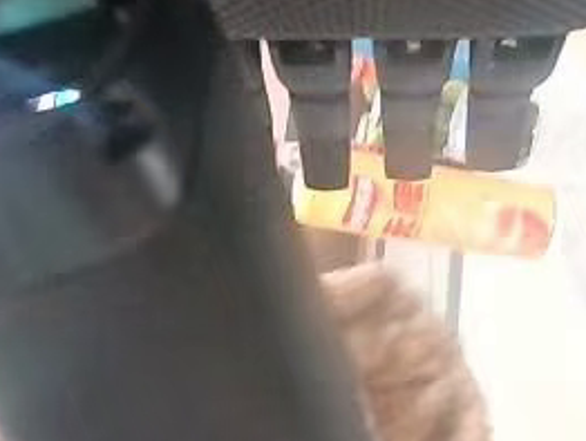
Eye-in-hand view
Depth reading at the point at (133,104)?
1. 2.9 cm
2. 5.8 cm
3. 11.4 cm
2
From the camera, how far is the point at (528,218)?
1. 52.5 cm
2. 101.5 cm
1
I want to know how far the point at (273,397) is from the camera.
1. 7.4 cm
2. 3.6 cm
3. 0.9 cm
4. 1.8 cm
1
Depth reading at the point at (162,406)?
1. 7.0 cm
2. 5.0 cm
1
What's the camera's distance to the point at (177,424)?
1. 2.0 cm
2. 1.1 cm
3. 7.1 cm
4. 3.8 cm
3
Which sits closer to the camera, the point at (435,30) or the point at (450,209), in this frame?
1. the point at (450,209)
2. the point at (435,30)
2
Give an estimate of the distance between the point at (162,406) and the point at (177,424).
0.3 cm
